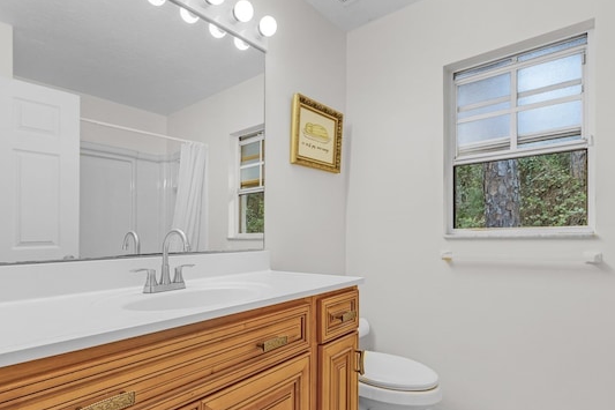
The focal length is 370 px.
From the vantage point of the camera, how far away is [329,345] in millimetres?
1302

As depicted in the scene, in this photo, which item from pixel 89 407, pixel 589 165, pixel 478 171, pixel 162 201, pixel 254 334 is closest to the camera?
pixel 89 407

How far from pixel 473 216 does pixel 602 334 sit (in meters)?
0.78

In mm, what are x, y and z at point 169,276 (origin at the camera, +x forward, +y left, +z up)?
(1291, 499, -257)

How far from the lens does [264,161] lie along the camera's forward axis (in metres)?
1.90

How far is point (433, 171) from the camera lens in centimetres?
212

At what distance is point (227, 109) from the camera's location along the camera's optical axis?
1.74 meters

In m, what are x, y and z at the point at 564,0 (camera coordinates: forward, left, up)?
(1.81, -1.20, 0.95)

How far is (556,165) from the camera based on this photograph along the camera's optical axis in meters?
1.90

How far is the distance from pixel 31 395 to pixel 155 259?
2.70ft

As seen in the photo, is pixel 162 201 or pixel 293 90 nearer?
pixel 162 201

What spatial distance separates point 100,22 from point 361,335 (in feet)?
6.25

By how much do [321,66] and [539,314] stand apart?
1800 mm

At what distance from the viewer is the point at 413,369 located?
1776mm

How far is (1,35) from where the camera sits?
1.09 m

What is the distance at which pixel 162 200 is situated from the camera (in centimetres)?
143

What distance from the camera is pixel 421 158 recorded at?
7.11ft

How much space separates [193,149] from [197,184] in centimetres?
15

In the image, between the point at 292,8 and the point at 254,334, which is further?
the point at 292,8

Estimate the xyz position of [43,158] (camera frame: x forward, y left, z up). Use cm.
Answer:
(113, 83, 14)

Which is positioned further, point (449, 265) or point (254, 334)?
point (449, 265)

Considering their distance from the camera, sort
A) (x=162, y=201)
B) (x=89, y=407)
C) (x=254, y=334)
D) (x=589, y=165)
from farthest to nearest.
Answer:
(x=589, y=165)
(x=162, y=201)
(x=254, y=334)
(x=89, y=407)

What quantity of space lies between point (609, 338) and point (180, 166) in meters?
2.00
